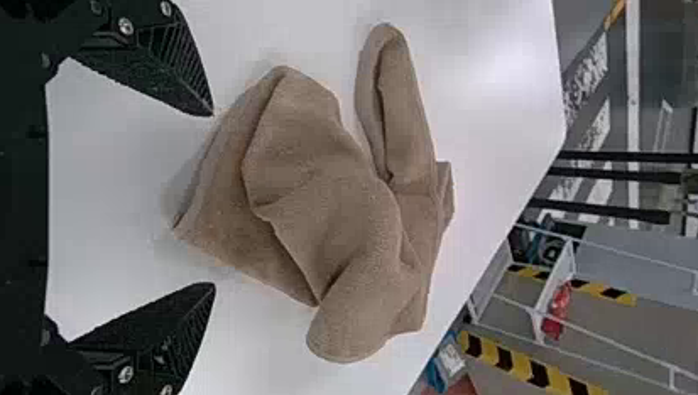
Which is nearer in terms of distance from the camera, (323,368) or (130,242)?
(130,242)

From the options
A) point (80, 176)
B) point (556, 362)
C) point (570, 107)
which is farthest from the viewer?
point (570, 107)

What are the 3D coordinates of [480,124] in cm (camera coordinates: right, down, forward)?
(22.0, -12.3, 60.7)

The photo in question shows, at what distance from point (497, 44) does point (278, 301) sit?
1.794 ft

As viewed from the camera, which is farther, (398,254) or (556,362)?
(556,362)

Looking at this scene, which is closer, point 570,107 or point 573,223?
point 573,223

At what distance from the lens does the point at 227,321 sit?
33.8cm

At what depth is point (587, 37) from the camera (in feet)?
10.623

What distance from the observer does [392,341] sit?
1.665 feet

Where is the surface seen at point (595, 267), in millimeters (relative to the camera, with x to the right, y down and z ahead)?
(1493, 424, 2177)

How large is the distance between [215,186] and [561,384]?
7.109 feet

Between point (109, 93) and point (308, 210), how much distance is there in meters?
0.167

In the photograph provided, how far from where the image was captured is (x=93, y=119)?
249 mm

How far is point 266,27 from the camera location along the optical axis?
32.7 cm

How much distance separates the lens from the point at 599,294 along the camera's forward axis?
2.102 m

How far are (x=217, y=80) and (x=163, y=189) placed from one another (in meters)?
0.099

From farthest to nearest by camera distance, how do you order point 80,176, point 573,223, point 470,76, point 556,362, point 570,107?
1. point 570,107
2. point 573,223
3. point 556,362
4. point 470,76
5. point 80,176

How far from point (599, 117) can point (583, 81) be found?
0.679 meters

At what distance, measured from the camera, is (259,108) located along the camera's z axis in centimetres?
31.9

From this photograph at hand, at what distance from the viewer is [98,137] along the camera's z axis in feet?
0.829

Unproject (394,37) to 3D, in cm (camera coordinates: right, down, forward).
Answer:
(4.9, -17.1, 39.1)

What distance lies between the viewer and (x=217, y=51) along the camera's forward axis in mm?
300

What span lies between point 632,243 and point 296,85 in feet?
8.186
